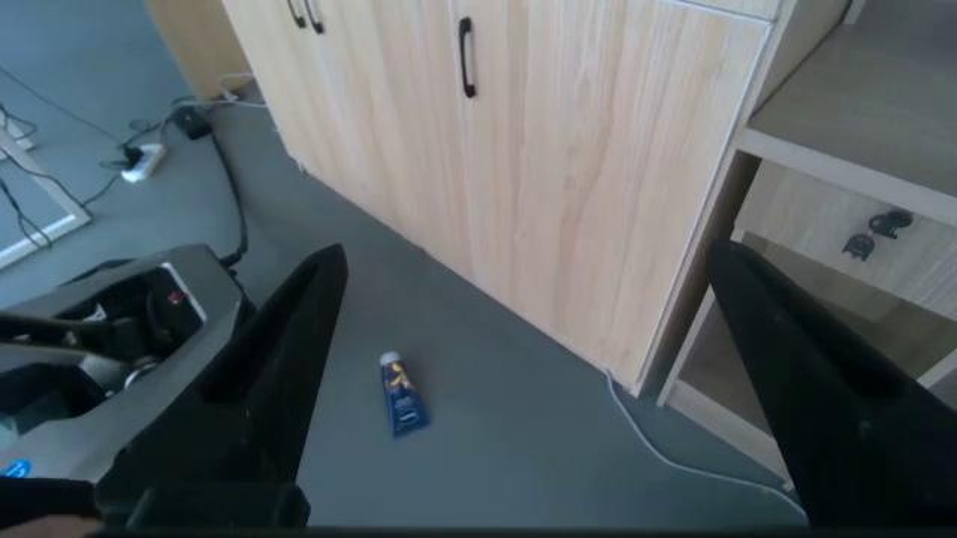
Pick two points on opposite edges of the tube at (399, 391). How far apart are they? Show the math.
Actual span ≈ 18.3 cm
Edges: (386, 352), (412, 430)
Span in the image = √((412 − 386)² + (430 − 352)²) = 82 px
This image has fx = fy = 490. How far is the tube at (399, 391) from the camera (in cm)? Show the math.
Depth = focal length × actual span ÷ span in the image = 490 × 18.3 ÷ 82 = 109.4 cm
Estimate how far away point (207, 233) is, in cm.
137.5
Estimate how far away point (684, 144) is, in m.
0.617
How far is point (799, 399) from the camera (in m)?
0.092
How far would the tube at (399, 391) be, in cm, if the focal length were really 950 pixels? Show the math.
Depth = focal length × actual span ÷ span in the image = 950 × 18.3 ÷ 82 = 212.0 cm
